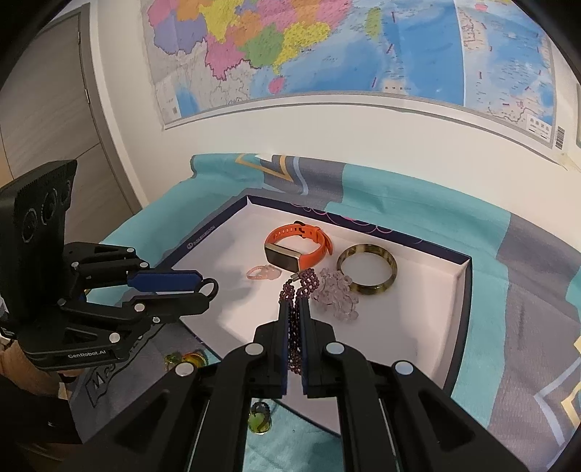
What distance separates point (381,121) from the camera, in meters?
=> 0.241 m
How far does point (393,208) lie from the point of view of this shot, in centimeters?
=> 28.4 cm
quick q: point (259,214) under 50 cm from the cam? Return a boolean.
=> true
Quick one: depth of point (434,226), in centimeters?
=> 25.5 cm
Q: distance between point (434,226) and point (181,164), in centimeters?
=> 72.2 cm
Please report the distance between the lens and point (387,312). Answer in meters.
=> 0.178 m
